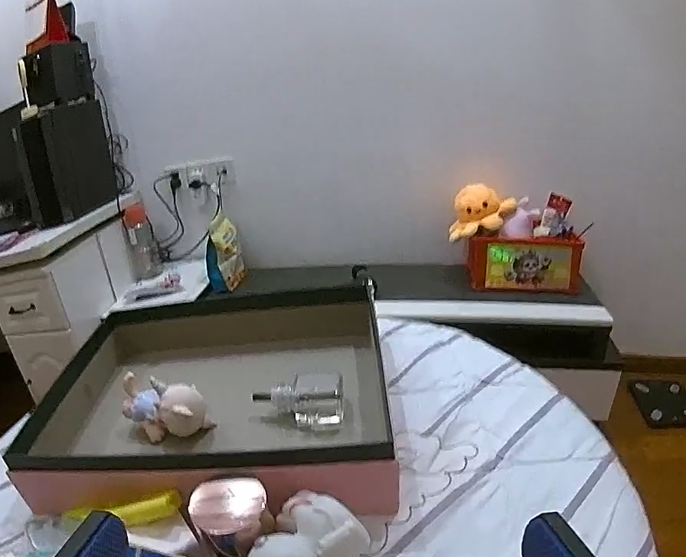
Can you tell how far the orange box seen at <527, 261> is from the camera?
1.25m.
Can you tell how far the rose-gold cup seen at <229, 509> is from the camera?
0.23m.
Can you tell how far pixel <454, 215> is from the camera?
1.45m.
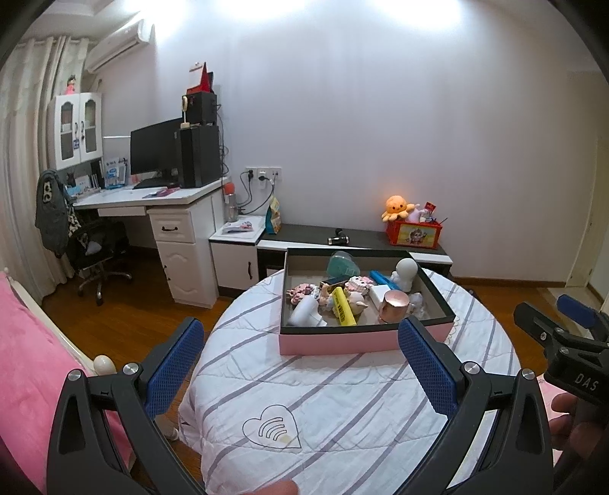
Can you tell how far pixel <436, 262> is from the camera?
1.19m.
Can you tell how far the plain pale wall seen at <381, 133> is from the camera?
1.27m.
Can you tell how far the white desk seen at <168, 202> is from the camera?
1.07m.
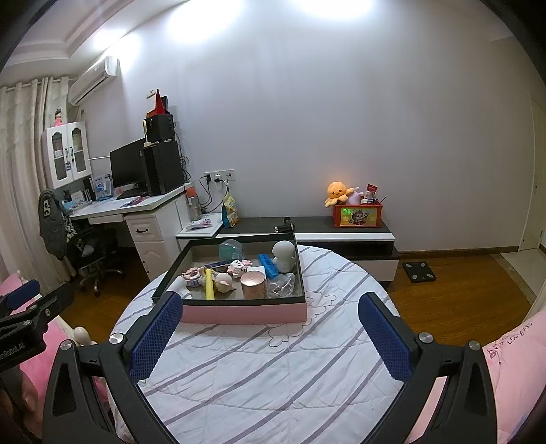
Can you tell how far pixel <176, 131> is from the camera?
1.43m.
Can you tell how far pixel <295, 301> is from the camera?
0.32m.
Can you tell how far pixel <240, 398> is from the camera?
0.21m.
